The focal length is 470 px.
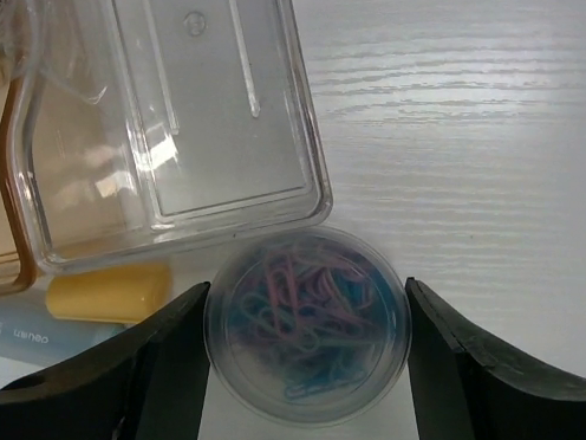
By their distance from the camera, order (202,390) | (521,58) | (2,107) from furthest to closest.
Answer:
1. (2,107)
2. (521,58)
3. (202,390)

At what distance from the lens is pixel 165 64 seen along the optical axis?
0.18 m

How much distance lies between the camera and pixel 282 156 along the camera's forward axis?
18.2cm

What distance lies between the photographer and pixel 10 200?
0.19 meters

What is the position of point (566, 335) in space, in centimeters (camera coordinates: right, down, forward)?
(10.8, 4.6, 17.5)

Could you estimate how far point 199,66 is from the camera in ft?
0.60

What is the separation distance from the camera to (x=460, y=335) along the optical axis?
0.10m

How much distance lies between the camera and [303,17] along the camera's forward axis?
0.18m

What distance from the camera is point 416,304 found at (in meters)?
0.12

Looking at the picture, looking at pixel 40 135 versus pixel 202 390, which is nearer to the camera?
pixel 202 390

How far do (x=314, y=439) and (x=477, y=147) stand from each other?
13.4cm

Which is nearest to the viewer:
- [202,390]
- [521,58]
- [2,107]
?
[202,390]

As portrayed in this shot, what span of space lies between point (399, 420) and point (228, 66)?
0.16 m

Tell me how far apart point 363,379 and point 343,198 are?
74mm

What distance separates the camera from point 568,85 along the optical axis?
16.9cm

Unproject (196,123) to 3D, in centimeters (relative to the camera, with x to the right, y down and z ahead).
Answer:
(-3.7, -3.7, 18.5)

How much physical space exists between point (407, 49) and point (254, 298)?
4.34 inches

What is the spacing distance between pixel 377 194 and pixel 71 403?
5.30 inches

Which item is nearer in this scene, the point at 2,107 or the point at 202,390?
the point at 202,390

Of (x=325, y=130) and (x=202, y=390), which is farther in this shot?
(x=325, y=130)

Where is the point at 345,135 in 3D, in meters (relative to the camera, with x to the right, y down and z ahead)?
(0.020, -0.032, 0.179)

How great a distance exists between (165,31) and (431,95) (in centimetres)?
10.5

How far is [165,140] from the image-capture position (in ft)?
0.61
